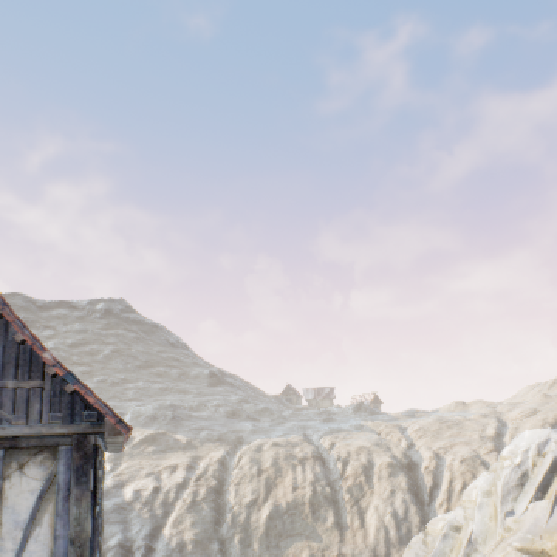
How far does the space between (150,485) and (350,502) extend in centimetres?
1693

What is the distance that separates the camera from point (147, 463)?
153ft

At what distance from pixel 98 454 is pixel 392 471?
1493 inches

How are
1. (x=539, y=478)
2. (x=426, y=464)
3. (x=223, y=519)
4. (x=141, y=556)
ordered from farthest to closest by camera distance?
(x=426, y=464) > (x=223, y=519) > (x=141, y=556) > (x=539, y=478)

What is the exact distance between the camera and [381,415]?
71.4 meters

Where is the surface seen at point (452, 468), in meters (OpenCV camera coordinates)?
(14.56, 16.00, 38.66)

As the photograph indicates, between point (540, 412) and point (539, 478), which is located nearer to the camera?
point (539, 478)

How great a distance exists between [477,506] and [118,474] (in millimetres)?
30486

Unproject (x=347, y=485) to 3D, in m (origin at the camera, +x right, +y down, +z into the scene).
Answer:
(5.78, 17.38, 38.90)

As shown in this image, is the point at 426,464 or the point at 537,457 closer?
the point at 537,457

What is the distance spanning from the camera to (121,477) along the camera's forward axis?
42474 millimetres

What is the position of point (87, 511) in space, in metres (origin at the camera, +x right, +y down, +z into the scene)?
(-2.47, 3.08, 6.27)

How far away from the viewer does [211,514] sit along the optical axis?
35.8 metres

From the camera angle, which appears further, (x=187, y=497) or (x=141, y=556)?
(x=187, y=497)

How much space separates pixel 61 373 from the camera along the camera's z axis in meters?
6.38

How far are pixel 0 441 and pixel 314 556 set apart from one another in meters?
30.4

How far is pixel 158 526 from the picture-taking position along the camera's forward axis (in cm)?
3420

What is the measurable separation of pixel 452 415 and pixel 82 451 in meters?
60.9

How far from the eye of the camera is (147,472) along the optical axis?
43.1 meters

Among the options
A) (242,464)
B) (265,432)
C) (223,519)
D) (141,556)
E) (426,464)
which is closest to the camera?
(141,556)

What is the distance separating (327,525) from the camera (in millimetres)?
34266

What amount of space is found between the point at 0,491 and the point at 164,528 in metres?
32.4

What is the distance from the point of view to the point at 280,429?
201 feet
